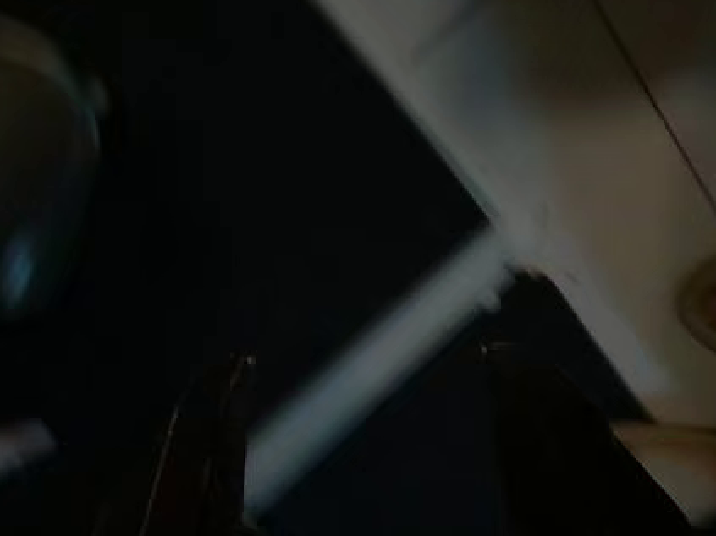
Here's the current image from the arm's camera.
- The spot at pixel x=170, y=445 and the spot at pixel x=456, y=213: distance in millimetres? Answer in a sentence.
- Between the spot at pixel x=170, y=445 and the spot at pixel x=456, y=213, the distance is 544 mm.
- Not the pixel distance, the real one: how far is the spot at pixel x=704, y=337 from the spot at pixel x=478, y=230 in millimetres? Reply in plain English.
- Straight-line distance, the spot at pixel x=704, y=337 to the spot at pixel x=478, y=230: 252 mm.
- what is distance of the spot at pixel x=440, y=117 to the camera
Give it in millimetres. Answer in a sentence.
- Along the camera's viewing axis, the spot at pixel x=440, y=117 is 598 mm out.
- Which object, the spot at pixel x=170, y=445 or the spot at pixel x=704, y=337, has more distance to the camera? Answer in a sentence.
- When the spot at pixel x=170, y=445 and the spot at pixel x=704, y=337 are compared by camera distance, the farther is the spot at pixel x=704, y=337.
- How far is the spot at pixel x=442, y=142 from me, looking through this camera in millimetres? Answer in a sentence.
- From where the picture was taken, the spot at pixel x=442, y=142 is about 602 mm away.
- how far away is the spot at pixel x=442, y=142 from the spot at pixel x=440, y=117
Give it in millimetres. Answer in a sentence.
- Between the spot at pixel x=440, y=117 and the spot at pixel x=442, y=142, the distance is 22 mm.
